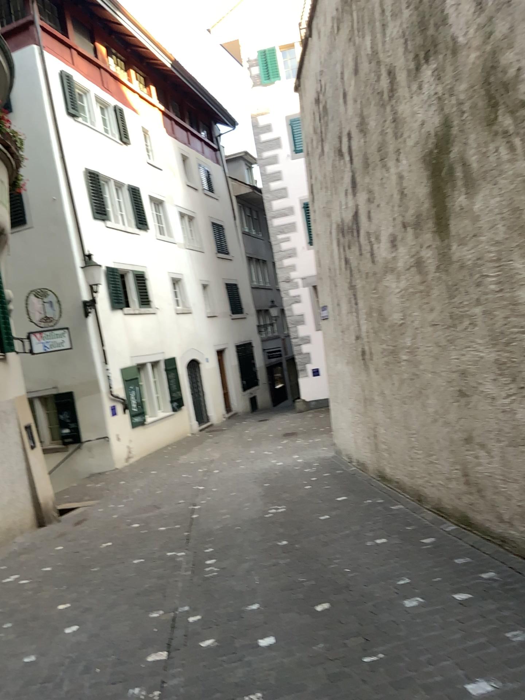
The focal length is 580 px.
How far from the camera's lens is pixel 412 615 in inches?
125

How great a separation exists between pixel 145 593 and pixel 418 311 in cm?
315

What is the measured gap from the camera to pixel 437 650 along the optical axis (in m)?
2.72

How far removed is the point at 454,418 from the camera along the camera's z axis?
14.1ft

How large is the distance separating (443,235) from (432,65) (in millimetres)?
1149

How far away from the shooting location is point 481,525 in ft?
13.3

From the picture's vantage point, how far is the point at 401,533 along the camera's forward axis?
15.6 feet

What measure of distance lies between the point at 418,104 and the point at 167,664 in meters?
4.09

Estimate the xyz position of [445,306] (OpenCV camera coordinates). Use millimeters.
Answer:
(1342, -263, 4234)

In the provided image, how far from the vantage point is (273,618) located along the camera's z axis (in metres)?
3.56

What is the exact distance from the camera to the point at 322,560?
4.50 m

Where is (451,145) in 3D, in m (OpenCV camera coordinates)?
(1.23, -1.28, 3.77)

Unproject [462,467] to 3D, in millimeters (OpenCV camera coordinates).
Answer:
(1471, 917, 4262)

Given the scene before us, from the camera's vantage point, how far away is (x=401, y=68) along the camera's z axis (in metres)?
4.64

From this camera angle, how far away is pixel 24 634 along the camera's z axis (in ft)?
13.2

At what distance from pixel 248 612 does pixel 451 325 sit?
2.39 meters
